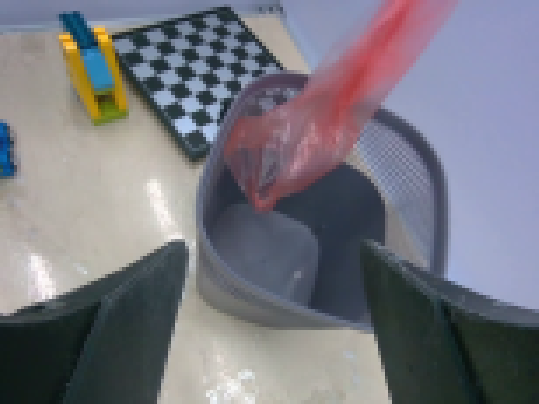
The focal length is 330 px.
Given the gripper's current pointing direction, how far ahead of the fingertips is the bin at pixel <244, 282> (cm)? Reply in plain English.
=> 3.7 centimeters from the fingertips.
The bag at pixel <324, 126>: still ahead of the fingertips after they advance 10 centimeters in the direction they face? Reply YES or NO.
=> YES.
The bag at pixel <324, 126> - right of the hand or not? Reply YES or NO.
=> YES.
